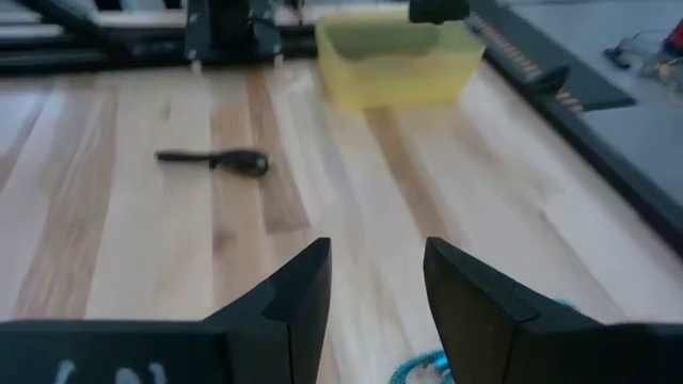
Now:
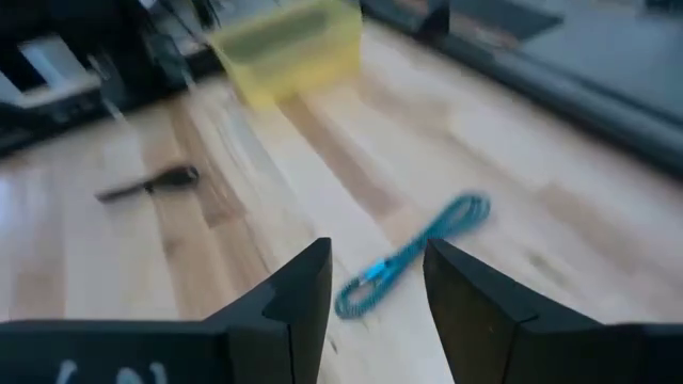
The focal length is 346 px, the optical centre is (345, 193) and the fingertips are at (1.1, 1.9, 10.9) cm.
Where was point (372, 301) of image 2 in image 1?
out of view
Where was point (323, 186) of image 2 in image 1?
[396, 222]
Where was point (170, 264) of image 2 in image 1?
[216, 260]
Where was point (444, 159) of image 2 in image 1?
[532, 239]
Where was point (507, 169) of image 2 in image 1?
[598, 275]
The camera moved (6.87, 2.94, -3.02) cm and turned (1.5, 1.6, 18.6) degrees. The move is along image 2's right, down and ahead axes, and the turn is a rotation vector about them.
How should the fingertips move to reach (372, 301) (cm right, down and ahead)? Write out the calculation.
Match in image 1: out of view, so can't triangulate
Depth by eye ≈ 25.5 cm
Right of the camera = (x - centre x) × depth / focal length = (372 - 345) × 25.5 / 346 = 2.0 cm
Down from the camera = (y - centre y) × depth / focal length = (301 - 193) × 25.5 / 346 = 8.0 cm
From the fingertips = (right, down, depth) - fingertips = (2.0, 8.0, 25.5) - (1.1, 1.9, 10.9) = (0.9, 6.1, 14.6) cm
Between the fingers? no
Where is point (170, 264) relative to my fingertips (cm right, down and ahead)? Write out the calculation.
Match in image 1: (216, 260)
Lens distortion: small
Without the rotation = (216, 260) rotated by (-1.5, -1.6, -18.6) degrees = (234, 310)
Disparity in x = 234 - 170 = 64 px
Pixels from centre = 234 - 345 = -111 px
Depth = (focal length × move right - pixels from centre × move ahead) / disparity = (346 × 6.87 - (-111) × (-3.02)) / 64 = (2377.02 - 335.22) / 64 = 2041.8 / 64 = 31.9 cm
Right of the camera ≈ -16.3 cm
Down from the camera ≈ 6.6 cm
From the fingertips = (right, down, depth) - fingertips = (-16.3, 6.6, 31.9) - (1.1, 1.9, 10.9) = (-17.4, 4.7, 21.0) cm
Between the fingers? no
